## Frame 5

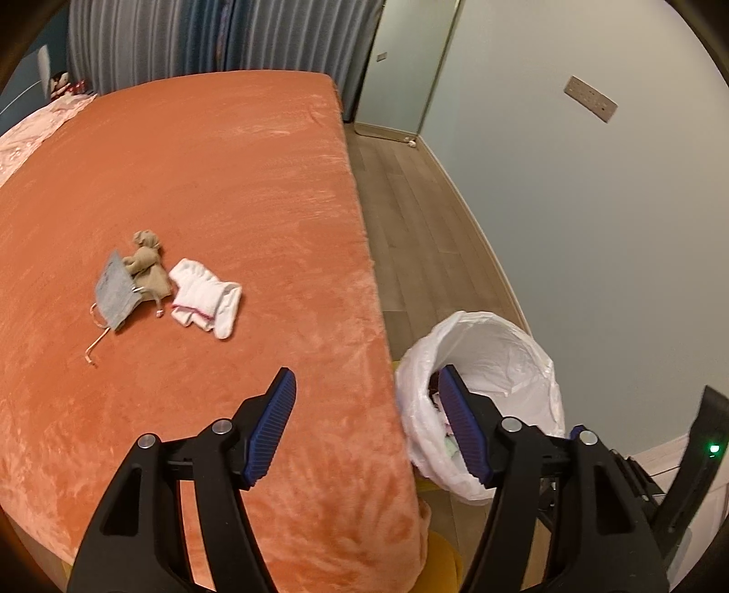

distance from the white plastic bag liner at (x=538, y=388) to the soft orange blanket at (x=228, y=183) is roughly 0.638 meters
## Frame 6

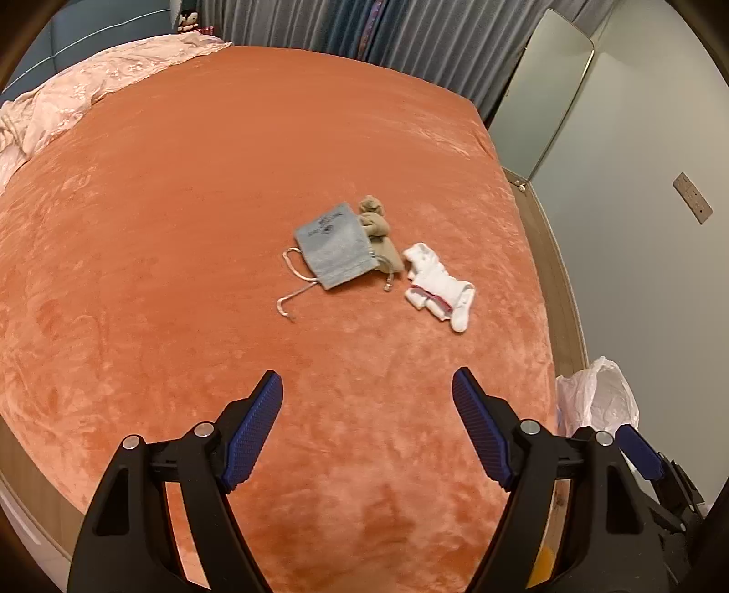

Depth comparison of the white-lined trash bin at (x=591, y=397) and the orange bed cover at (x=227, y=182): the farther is the orange bed cover.
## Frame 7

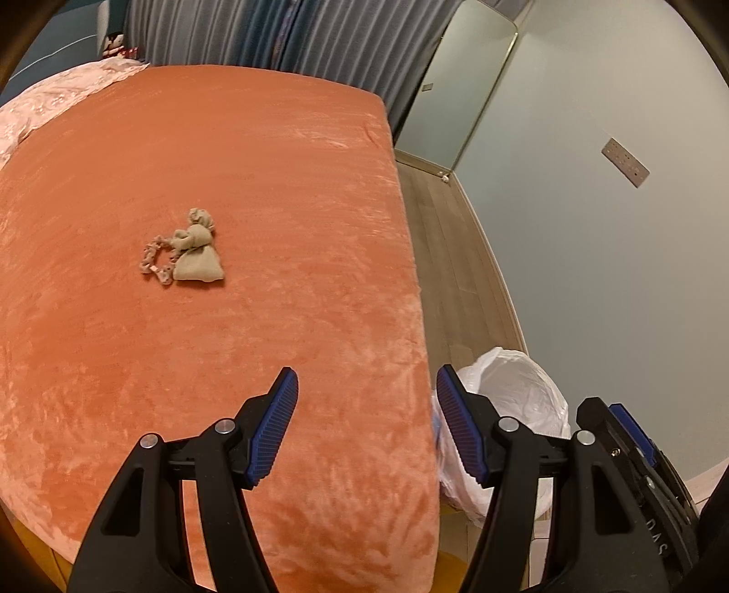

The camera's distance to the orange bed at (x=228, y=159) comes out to 0.470 meters.
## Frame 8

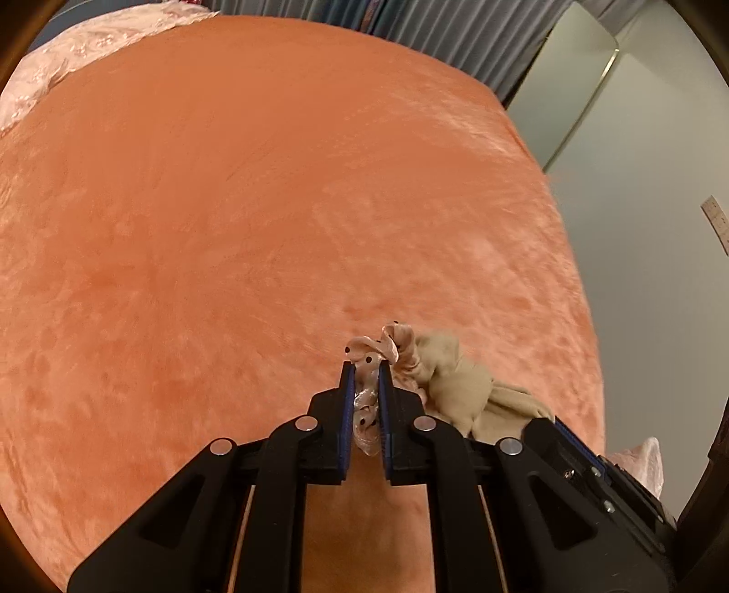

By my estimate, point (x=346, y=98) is 0.374 meters from the camera.
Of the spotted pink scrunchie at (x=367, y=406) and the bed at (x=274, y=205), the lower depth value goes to the spotted pink scrunchie.
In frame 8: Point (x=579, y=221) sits 1.208 meters from the camera.
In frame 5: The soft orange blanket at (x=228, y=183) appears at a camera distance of 0.447 meters.
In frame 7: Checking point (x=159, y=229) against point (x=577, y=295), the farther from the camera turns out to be point (x=577, y=295).
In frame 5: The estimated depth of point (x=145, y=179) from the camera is 0.411 meters.
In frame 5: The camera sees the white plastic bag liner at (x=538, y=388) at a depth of 0.362 meters.
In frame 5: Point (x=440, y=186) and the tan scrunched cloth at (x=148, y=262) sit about 1.616 meters from each other.
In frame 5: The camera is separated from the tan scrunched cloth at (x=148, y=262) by 0.291 meters.
